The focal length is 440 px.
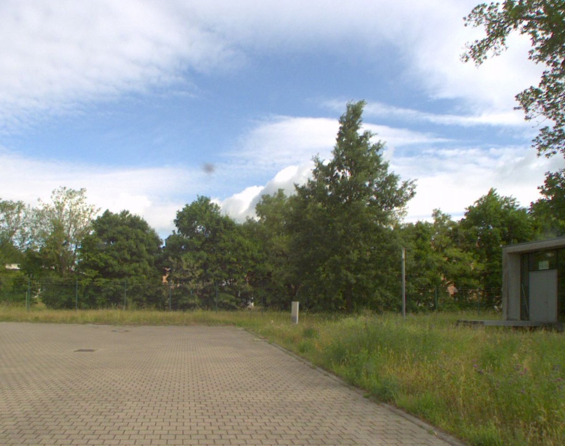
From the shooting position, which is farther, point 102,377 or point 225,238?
point 225,238

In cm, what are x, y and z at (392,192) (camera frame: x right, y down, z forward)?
(584, -155, 2672)

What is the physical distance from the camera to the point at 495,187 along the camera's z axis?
166ft

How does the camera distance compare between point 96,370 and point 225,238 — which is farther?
point 225,238

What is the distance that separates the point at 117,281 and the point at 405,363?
33309 millimetres

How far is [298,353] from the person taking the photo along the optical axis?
427 inches

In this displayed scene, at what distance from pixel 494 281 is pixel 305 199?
25778 mm

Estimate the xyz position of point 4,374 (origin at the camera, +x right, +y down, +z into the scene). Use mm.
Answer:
(-5328, 2808, 7231)

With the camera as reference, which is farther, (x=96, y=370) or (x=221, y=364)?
(x=221, y=364)

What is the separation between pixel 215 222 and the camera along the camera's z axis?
138 feet

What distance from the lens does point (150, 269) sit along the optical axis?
39550 millimetres

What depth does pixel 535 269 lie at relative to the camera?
2700 centimetres

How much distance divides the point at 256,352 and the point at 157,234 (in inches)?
1387

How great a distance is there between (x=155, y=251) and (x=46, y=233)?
10.6m

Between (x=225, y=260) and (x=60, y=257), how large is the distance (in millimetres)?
15497

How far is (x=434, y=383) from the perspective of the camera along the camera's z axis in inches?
243

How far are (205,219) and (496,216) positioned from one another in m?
28.8

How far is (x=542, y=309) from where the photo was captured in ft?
82.7

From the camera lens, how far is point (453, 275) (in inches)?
1740

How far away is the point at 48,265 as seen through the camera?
130 feet

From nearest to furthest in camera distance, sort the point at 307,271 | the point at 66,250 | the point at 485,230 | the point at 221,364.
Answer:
the point at 221,364 → the point at 307,271 → the point at 66,250 → the point at 485,230

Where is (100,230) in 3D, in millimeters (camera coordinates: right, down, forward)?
(-17506, 511, 39469)

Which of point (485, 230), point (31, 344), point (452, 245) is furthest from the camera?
point (485, 230)
